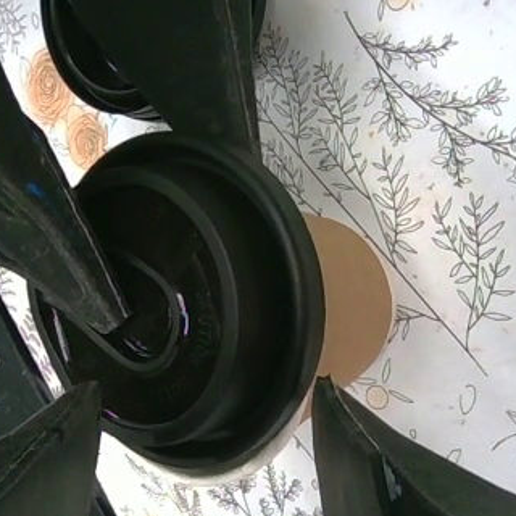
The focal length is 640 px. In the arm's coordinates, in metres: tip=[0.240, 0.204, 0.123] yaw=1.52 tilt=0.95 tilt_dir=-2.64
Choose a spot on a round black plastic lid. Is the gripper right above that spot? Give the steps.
Round black plastic lid: pixel (236, 284)
Spot straight below the gripper: (206, 396)
Offset right in the image ≈ 0.010 m
Offset up in the image ≈ 0.027 m
Image right, in the arm's axes = (cos(yaw), sin(yaw)) = (cos(1.52), sin(1.52)) = (0.051, 0.999)
Image up, in the arm's axes = (-sin(yaw), cos(yaw)) = (-0.999, 0.051)
Move = offset right × image right + offset up × image up = 0.010 × (0.051, 0.999) + 0.027 × (-0.999, 0.051) = (-0.026, 0.011) m
Target = tip + move = (0.240, 0.204) + (-0.026, 0.011) = (0.214, 0.215) m
Length of the move = √((-0.026)² + 0.011²) = 0.028 m
Lined up (within 0.02 m)? 0.028 ≥ 0.02, so no
